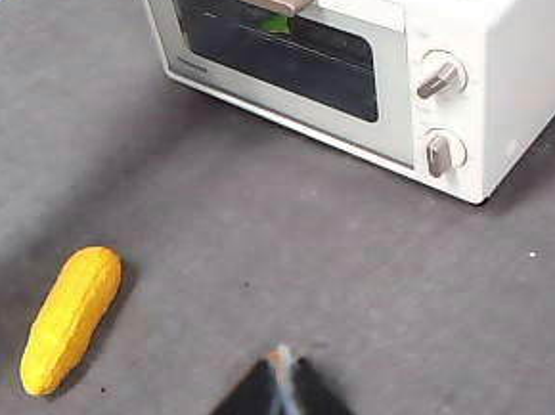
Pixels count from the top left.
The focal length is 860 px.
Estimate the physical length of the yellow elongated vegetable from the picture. Around 12.7cm
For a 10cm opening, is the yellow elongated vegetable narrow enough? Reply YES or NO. YES
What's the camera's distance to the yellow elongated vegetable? Around 67.2cm
